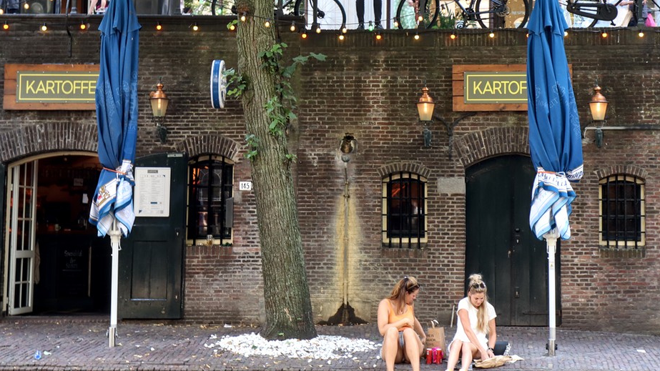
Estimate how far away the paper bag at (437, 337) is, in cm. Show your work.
Opposite edges: (430, 321), (445, 354)
Physical size ≈ 44.4 cm
Size in the image = √((445 − 430)² + (354 − 321)²) = 36 px
Focal length ≈ 1000 px
Distance = focal length × physical size ÷ size in the image = 1000 × 44.4 ÷ 36 = 1233.3 cm
